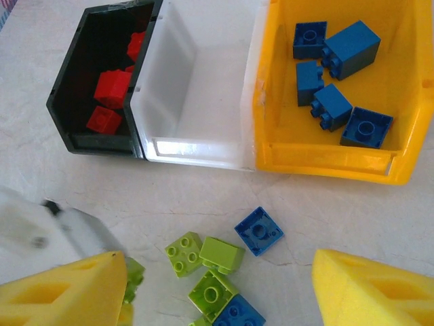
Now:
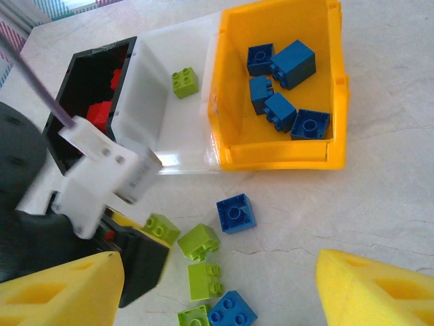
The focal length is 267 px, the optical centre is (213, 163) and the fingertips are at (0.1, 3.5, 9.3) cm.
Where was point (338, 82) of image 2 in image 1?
[425, 85]
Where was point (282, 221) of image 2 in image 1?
[319, 233]
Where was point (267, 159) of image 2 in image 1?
[312, 163]
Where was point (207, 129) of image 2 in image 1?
[248, 122]
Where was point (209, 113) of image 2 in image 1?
[254, 103]
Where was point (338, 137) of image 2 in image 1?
[410, 151]
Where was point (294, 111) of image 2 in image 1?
[350, 109]
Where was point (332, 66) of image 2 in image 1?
[419, 64]
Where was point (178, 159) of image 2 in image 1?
[205, 151]
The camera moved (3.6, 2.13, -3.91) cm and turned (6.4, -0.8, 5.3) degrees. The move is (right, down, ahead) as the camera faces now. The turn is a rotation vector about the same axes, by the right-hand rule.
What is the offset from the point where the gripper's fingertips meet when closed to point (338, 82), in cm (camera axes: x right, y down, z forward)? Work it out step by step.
Match in image 1: (425, 85)
Lens distortion: small
With the camera's turn undone = (425, 85) rotated by (-6.4, 0.8, -5.3) degrees = (418, 97)
Shift in x = 418 - 338 = 80 px
Pixels from centre = 418 - 213 = 205 px
Depth = (focal length * move right - pixels from centre * move ahead) / shift = (267 * 3.6 - 205 * (-3.91)) / 80 = (961.2 - (-801.55)) / 80 = 1762.75 / 80 = 22.0 cm
Right of the camera ~ 10.4 cm
Down from the camera ~ -6.8 cm
Offset = (right, down, depth) - fingertips = (10.4, -6.8, 22.0) - (0.1, 3.5, 9.3) = (10.3, -10.3, 12.7) cm
If I closed now, would that point be between the fingertips? no
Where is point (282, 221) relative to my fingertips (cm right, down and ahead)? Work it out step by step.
Match in image 1: (319, 233)
Lens distortion: small
With the camera's turn undone = (319, 233) rotated by (-6.4, 0.8, -5.3) degrees = (335, 256)
Shift in x = 335 - 282 = 53 px
Pixels from centre = 335 - 213 = 122 px
Depth = (focal length * move right - pixels from centre * move ahead) / shift = (267 * 3.6 - 122 * (-3.91)) / 53 = (961.2 - (-477.02)) / 53 = 1438.22 / 53 = 27.1 cm
Right of the camera = (x - centre x) * depth / focal length = (282 - 213) * 27.1 / 267 = 7.0 cm
Down from the camera = (y - centre y) * depth / focal length = (221 - 163) * 27.1 / 267 = 5.9 cm
Offset = (right, down, depth) - fingertips = (7.0, 5.9, 27.1) - (0.1, 3.5, 9.3) = (6.9, 2.4, 17.8) cm
If I closed now, would that point be between the fingertips? no
